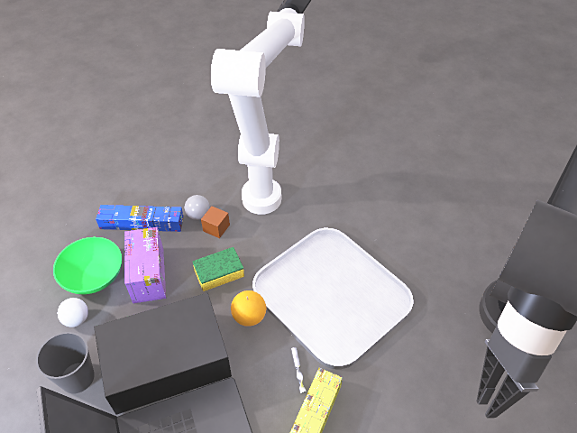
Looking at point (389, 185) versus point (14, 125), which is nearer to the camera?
point (389, 185)

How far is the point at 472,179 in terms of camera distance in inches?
55.53

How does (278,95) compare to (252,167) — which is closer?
(252,167)

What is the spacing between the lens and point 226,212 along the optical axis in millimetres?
1290

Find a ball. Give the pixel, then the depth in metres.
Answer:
(196, 207), 1.291 metres

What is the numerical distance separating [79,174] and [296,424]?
0.82 m

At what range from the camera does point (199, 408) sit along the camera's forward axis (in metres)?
1.04

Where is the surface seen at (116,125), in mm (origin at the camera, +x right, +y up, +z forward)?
(-456, 240, 1540)

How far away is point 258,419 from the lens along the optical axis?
103.8 cm

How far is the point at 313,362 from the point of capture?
1108 millimetres

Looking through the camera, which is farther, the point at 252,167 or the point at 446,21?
the point at 446,21

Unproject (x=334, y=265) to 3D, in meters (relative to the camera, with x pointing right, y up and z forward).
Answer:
(0.098, -0.106, 1.247)

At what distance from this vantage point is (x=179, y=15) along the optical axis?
1.88 metres

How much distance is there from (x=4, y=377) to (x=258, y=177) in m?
0.63

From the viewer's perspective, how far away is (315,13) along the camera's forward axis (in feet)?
6.19

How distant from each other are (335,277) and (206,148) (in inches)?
19.79

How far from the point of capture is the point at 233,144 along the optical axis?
1.49 metres

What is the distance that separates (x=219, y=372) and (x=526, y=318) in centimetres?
57.8

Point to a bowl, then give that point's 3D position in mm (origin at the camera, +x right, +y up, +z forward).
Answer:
(87,265), at (-431, -106, 1247)
